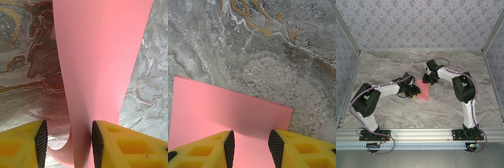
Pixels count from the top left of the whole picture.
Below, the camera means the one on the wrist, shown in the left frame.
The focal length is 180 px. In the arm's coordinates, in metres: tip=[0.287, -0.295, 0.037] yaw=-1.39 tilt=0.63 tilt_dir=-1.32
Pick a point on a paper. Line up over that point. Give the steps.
Paper: pixel (101, 45)
Spot straight below the gripper: (46, 107)
Error right in the picture ≈ 0.043 m
Error up in the picture ≈ 0.033 m
Picture right, in the arm's axes = (cos(yaw), sin(yaw)) = (cos(-1.39), sin(-1.39)) = (0.180, -0.984)
Picture up, in the arm's axes = (-sin(yaw), cos(yaw)) = (0.984, 0.180)
Move = error right · picture right + error up · picture up = 0.043 · (0.180, -0.984) + 0.033 · (0.984, 0.180) = (0.040, -0.036) m
Goal = tip + move = (0.287, -0.295) + (0.040, -0.036) = (0.327, -0.331) m
Length of the move = √(0.040² + (-0.036)²) = 0.054 m
Lined up before the move (within 0.02 m)? 0.054 ≥ 0.02, so no
